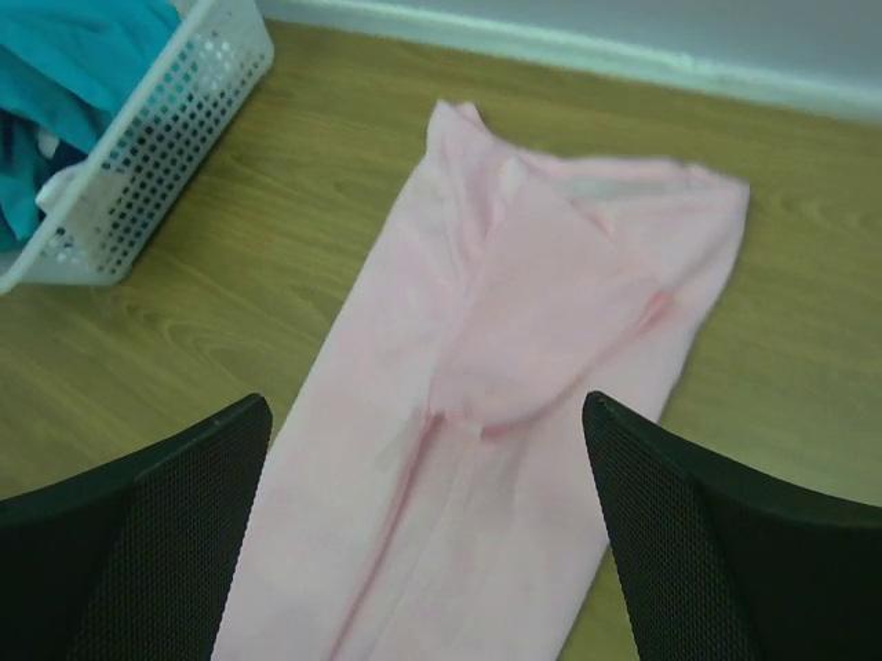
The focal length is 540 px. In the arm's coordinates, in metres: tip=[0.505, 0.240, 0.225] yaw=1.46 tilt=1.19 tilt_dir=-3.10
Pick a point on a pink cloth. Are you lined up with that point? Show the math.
Pink cloth: at (427, 523)
Spot straight below the gripper: (550, 453)
Offset right in the image: about -0.083 m
Offset up in the image: about -0.041 m
Image right, in the arm's axes = (cos(yaw), sin(yaw)) = (cos(1.46), sin(1.46)) = (0.111, 0.994)
Image up, in the arm's axes = (-sin(yaw), cos(yaw)) = (-0.994, 0.111)
Move = offset right * image right + offset up * image up = -0.083 * (0.111, 0.994) + (-0.041) * (-0.994, 0.111) = (0.032, -0.087) m
New position = tip + move = (0.505, 0.240) + (0.032, -0.087) = (0.537, 0.153) m
Length of the move = sqrt(0.032^2 + (-0.087)^2) = 0.093 m
Lined up (within 0.02 m)? 0.093 >= 0.02, so no
